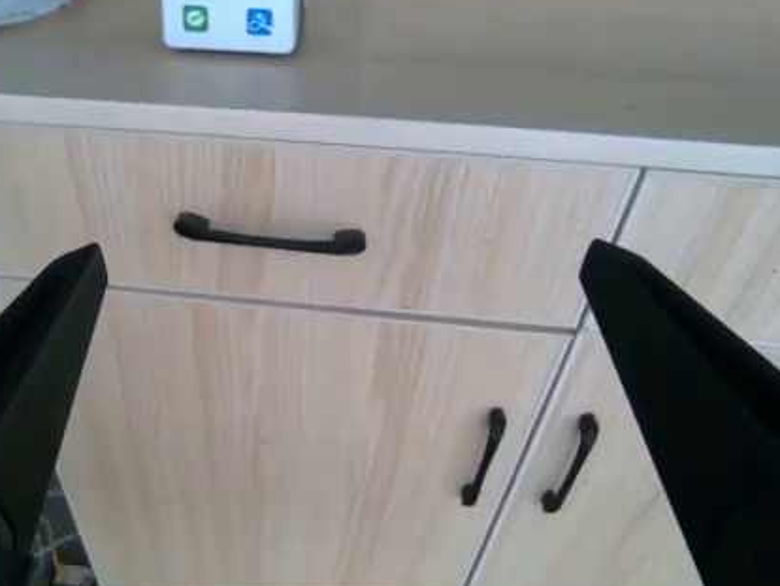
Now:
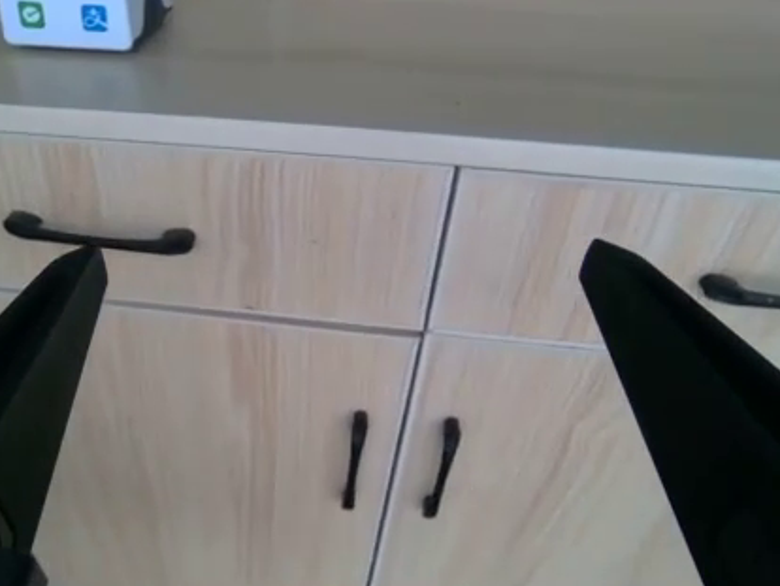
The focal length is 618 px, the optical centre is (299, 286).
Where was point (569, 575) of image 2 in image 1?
[674, 569]
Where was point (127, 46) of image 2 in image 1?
[289, 49]
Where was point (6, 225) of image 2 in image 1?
[176, 226]
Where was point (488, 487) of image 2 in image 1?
[608, 482]
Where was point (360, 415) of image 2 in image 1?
[497, 412]
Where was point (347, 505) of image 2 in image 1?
[468, 502]
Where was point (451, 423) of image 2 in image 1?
[587, 419]
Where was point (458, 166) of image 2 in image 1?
[644, 168]
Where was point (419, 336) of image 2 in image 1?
[572, 334]
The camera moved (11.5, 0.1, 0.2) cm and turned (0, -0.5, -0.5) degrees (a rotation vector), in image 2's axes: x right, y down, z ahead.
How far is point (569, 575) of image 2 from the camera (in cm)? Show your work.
In image 1: (674, 569)
Lens distortion: small
Corrected for the turn = (674, 569) rotated by (0, 0.5, 0.5) degrees = (679, 574)
Shift in x = 679 - 569 = 110 px
Pixels from centre = 679 - 299 = 380 px
Depth = (focal length * move right - pixels from centre * move ahead) / shift = (618 * 11.5 - 380 * 0.2) / 110 = (7107 - 76) / 110 = 7031 / 110 = 63.9 cm
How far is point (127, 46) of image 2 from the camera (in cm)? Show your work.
In image 1: (289, 49)
Lens distortion: small
Corrected for the turn = (289, 49) rotated by (0, 0.5, 0.5) degrees = (296, 49)
Shift in x = 296 - 127 = 169 px
Pixels from centre = 296 - 299 = -3 px
Depth = (focal length * move right - pixels from centre * move ahead) / shift = (618 * 11.5 - (-3) * 0.2) / 169 = (7107 - (-0.6)) / 169 = 7107.6 / 169 = 42.1 cm
